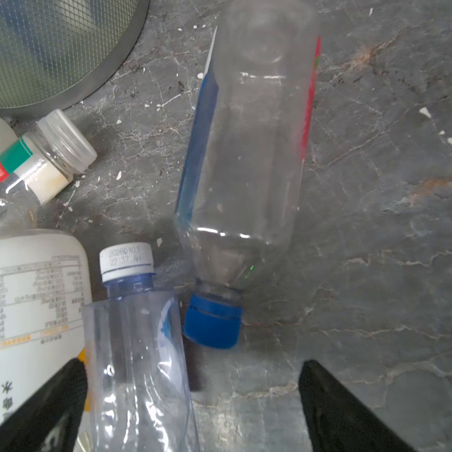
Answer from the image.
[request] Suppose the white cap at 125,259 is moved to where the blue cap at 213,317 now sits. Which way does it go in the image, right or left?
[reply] right
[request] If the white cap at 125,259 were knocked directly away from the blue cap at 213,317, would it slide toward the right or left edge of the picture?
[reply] left
